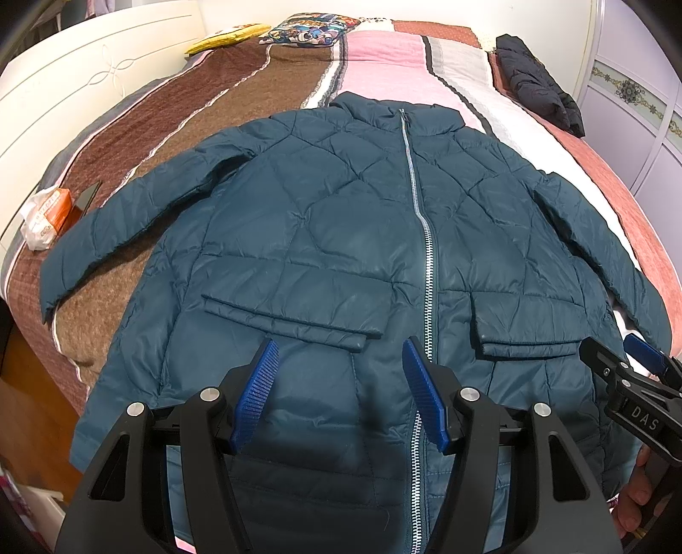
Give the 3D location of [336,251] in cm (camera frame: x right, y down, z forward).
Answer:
(-0.2, -2.4, 21.2)

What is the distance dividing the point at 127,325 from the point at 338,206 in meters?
0.225

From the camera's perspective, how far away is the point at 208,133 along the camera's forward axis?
1.340 ft

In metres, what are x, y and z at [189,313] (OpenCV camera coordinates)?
(-0.115, 0.025, 0.178)

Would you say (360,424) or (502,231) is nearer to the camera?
(360,424)

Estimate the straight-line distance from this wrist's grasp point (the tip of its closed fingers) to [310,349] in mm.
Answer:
51

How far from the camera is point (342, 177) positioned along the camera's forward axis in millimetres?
284

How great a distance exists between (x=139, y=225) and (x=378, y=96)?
1.803ft

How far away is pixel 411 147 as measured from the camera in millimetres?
343

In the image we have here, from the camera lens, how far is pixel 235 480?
0.125 m

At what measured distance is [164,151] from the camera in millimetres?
384

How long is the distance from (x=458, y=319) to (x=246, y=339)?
0.159 m

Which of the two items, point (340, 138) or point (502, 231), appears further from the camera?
point (340, 138)

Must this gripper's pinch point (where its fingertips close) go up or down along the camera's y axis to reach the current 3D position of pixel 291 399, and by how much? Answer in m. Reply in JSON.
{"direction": "down", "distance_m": 0.042}

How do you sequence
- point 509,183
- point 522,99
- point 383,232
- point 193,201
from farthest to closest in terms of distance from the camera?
1. point 522,99
2. point 509,183
3. point 193,201
4. point 383,232

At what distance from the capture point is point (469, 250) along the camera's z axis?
0.704ft

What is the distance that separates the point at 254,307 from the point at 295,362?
50 millimetres

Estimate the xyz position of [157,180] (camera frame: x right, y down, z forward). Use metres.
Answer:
(-0.252, -0.138, 0.282)

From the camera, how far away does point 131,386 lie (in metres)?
0.140

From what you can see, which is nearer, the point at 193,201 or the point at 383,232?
the point at 383,232

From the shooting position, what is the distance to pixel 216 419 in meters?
0.065

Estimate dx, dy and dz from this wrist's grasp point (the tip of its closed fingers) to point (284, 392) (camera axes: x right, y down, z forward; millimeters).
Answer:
(-35, 38, 29)

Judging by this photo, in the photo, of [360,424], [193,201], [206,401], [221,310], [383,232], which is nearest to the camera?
[206,401]

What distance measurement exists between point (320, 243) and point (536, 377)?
0.223 meters

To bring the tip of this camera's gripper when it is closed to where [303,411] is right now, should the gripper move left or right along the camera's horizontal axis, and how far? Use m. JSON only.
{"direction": "left", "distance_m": 0.023}

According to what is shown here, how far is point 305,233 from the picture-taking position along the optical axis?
0.220 m

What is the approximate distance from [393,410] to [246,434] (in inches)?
4.65
